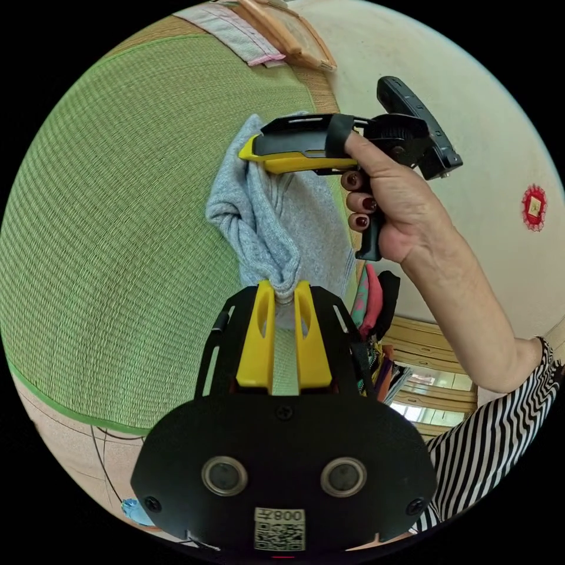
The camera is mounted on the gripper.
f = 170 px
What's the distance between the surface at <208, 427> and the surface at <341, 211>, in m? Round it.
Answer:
0.45 metres
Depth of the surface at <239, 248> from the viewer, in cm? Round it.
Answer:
15 centimetres
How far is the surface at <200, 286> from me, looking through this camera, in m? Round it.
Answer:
0.14 metres
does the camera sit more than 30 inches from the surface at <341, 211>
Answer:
no
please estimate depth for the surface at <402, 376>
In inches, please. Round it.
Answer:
30 inches
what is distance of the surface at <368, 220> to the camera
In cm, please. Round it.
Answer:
13 centimetres
